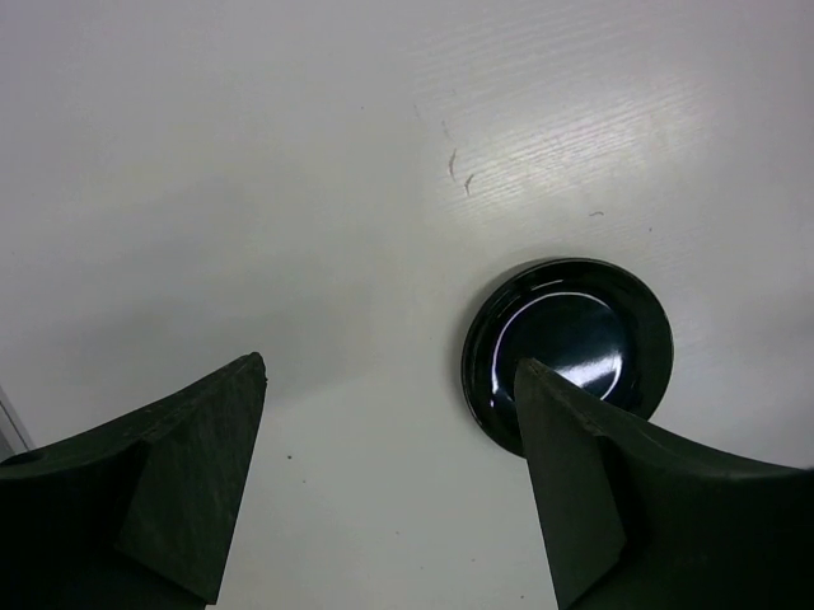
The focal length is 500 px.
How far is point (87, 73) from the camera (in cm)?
30.8
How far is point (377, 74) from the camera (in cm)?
31.6
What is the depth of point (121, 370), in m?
0.349
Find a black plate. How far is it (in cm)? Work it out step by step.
Position in the image: (580, 317)
Opposite edges: (463, 379), (666, 319)
Apparent size = √((666 - 463)² + (379 - 319)²) = 212 px
Physical size ≈ 14.6 cm
Depth = focal length × physical size / apparent size = 500 × 14.6 / 212 = 34.4 cm
